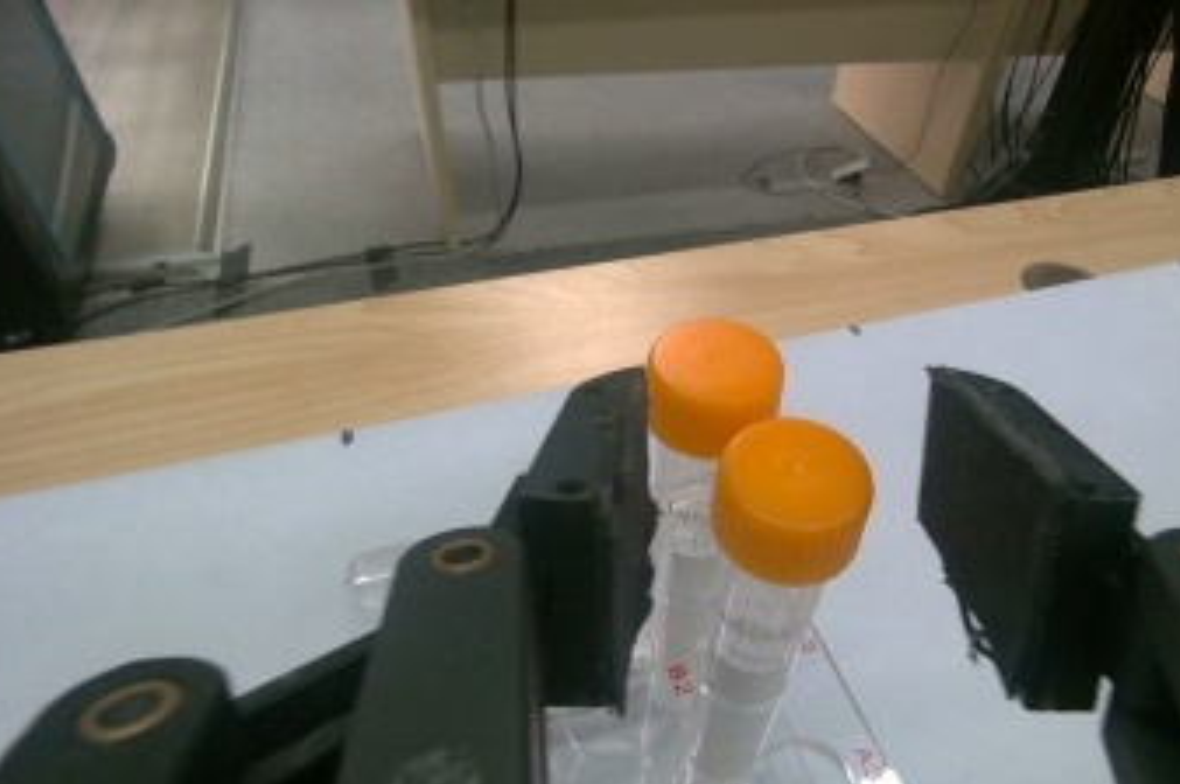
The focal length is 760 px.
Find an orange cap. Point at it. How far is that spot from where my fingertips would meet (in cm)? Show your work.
Where the fingertips would meet: pixel (779, 463), depth ≈ 11.2 cm
Orange cap: pixel (796, 488), depth ≈ 9.6 cm
Ahead = object depth − fingertip depth = 9.6 − 11.2 = -1.6 cm
Right of the fingertips ≈ 0.1 cm
Down from the fingertips ≈ 0.2 cm
Total distance = √(ahead² + right² + down²) = √((-1.6)² + 0.1² + 0.2²) = 1.6 cm
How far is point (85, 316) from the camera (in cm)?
125.5
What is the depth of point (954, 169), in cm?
175.2
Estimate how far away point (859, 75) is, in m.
2.03
